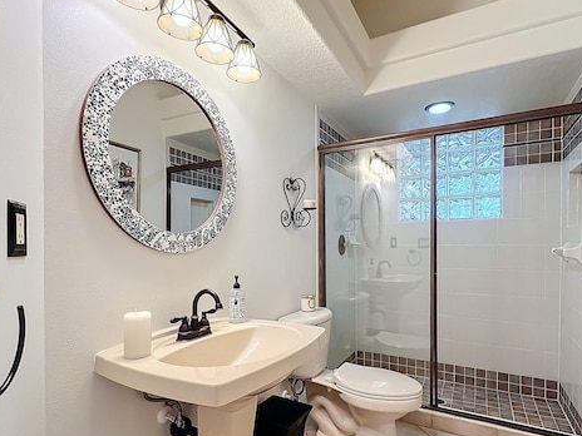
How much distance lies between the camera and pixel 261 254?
72.3 inches

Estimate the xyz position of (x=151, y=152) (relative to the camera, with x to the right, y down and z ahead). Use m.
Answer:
(-0.52, -0.24, 1.33)

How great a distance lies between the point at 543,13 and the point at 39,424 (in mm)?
2727

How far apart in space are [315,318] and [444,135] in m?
1.55

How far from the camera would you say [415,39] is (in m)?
2.09

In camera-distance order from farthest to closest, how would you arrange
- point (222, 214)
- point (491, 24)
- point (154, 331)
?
point (491, 24) → point (222, 214) → point (154, 331)

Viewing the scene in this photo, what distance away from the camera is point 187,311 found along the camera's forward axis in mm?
1369

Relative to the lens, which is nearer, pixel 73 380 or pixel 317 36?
pixel 73 380

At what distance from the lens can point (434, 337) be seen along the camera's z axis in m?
2.12

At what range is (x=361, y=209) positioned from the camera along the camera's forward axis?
2.80 meters

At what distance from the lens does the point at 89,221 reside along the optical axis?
42.9 inches

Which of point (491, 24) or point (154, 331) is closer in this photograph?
point (154, 331)

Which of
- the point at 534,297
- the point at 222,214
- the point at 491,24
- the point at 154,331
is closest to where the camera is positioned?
the point at 154,331

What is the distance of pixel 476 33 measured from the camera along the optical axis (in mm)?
1898

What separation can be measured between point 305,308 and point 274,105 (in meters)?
1.26

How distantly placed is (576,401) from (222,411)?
7.15 ft

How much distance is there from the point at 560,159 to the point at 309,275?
2067 mm

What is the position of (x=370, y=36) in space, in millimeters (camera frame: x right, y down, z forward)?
(653, -1423, 2666)

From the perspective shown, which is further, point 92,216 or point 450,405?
point 450,405

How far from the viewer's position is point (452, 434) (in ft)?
5.85

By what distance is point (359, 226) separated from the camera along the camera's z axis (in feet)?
9.16

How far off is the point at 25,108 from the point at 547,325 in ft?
10.2

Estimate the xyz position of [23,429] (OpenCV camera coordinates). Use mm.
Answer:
(-636, 512, 807)
